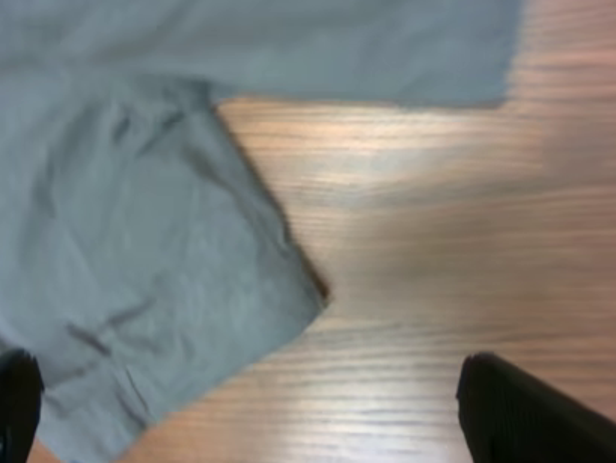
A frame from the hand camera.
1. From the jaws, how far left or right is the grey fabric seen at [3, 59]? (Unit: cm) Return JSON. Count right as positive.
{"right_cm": -19.8}
